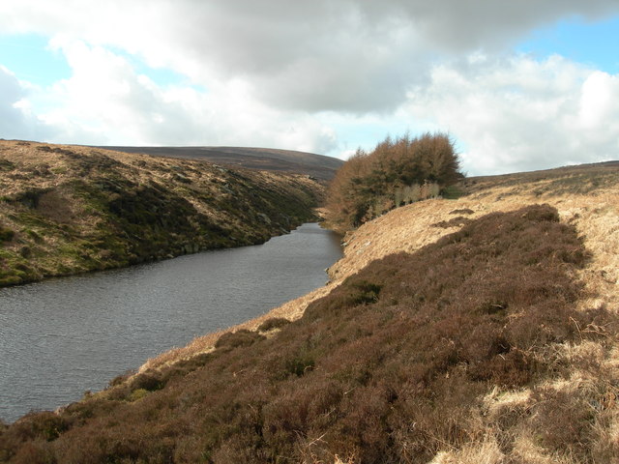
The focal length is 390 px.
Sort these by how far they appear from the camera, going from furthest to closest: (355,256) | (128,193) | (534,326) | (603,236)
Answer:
(128,193), (355,256), (603,236), (534,326)

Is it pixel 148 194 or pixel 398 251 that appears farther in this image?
pixel 148 194

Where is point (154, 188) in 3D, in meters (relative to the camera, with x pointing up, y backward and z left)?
(8.00, -72.62, 28.86)

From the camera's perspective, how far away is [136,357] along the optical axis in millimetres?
22438

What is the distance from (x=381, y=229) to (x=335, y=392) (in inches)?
1677

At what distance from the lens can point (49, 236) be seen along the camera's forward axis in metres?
46.5

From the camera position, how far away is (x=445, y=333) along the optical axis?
11078 millimetres

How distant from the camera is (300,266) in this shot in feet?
165

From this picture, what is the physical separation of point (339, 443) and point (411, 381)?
255 cm

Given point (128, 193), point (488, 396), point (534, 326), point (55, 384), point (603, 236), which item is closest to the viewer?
point (488, 396)

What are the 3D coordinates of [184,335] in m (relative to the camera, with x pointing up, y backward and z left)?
(-6.82, -25.62, 8.22)

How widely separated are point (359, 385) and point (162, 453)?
15.9 ft

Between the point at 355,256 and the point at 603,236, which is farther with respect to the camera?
the point at 355,256

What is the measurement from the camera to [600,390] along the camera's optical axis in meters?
7.64

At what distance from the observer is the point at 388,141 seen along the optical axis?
77438 millimetres

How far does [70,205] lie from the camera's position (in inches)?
2180

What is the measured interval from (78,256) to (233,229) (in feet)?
105

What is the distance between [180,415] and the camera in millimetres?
11477

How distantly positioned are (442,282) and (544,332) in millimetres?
7117

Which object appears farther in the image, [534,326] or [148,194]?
[148,194]

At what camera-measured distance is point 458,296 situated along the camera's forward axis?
47.3 ft

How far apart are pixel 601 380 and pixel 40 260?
48.2 m

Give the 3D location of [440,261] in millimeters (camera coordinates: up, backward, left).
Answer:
(-1553, -20562, -6899)
